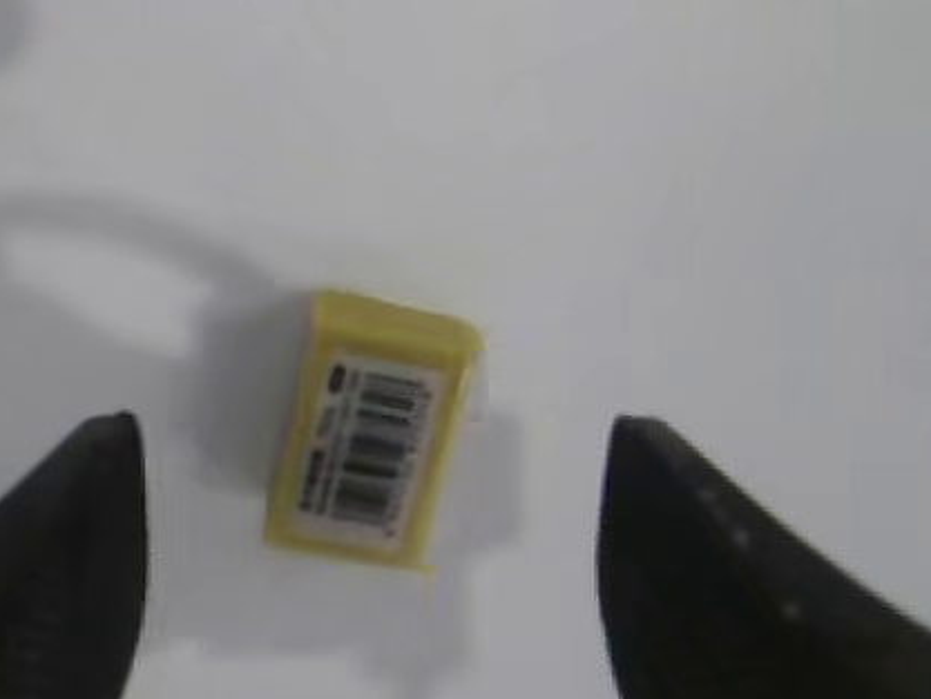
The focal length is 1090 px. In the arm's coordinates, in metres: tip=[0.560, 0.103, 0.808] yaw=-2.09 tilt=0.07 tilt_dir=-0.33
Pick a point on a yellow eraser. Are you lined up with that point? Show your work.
Yellow eraser: pixel (369, 427)
Going straight down, the gripper lands at: (371, 429)
Offset right in the image ~ 0.000 m
Offset up in the image ~ 0.001 m
Image right, in the arm's axes = (cos(yaw), sin(yaw)) = (cos(-2.09), sin(-2.09)) = (-0.496, -0.868)
Image up, in the arm's axes = (-sin(yaw), cos(yaw)) = (0.868, -0.496)
Move = offset right * image right + offset up * image up = 0.000 * (-0.496, -0.868) + 0.001 * (0.868, -0.496) = (0.001, 0.000) m
New position = tip + move = (0.560, 0.103) + (0.001, 0.000) = (0.561, 0.103) m
Distance to move = sqrt(0.001**2 + 0.000**2) = 0.001 m
Lined up (within 0.02 m)? 0.001 < 0.02, so yes
